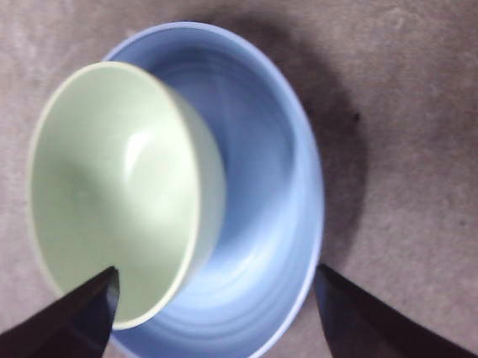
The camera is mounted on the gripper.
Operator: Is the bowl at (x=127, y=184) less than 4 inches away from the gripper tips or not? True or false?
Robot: False
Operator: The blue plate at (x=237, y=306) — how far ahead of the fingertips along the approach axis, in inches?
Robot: I'd say 2.9 inches.
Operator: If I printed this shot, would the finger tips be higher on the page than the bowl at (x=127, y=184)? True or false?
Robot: False.
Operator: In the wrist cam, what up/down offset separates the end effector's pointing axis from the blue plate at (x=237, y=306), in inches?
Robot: Nudge it 2.7 inches down.
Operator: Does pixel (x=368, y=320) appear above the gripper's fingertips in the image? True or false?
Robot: False.
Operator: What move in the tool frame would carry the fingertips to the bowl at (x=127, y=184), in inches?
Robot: The gripper should go 2.4 inches left, 0.8 inches down and 5.6 inches forward.
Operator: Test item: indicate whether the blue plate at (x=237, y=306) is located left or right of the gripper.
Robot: It's right for the blue plate at (x=237, y=306).
